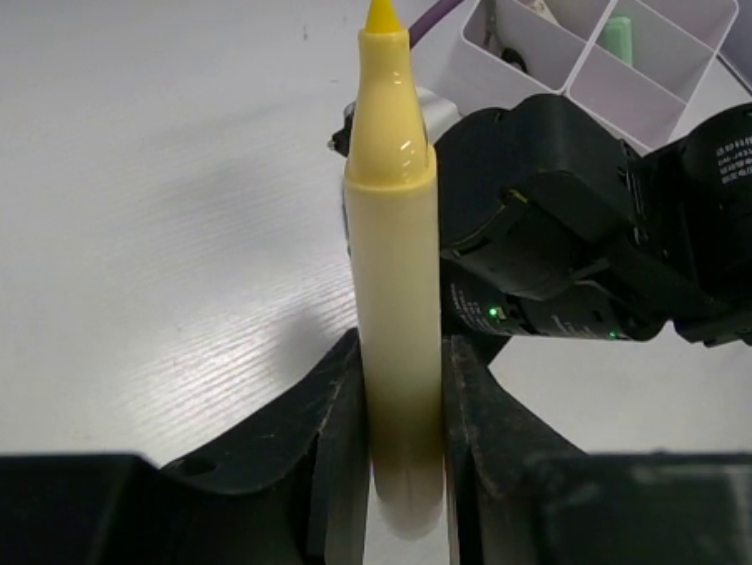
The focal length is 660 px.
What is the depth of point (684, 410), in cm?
49.4
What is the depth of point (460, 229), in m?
0.226
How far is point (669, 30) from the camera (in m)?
0.535
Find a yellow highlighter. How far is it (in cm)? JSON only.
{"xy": [390, 173], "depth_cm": 9.2}
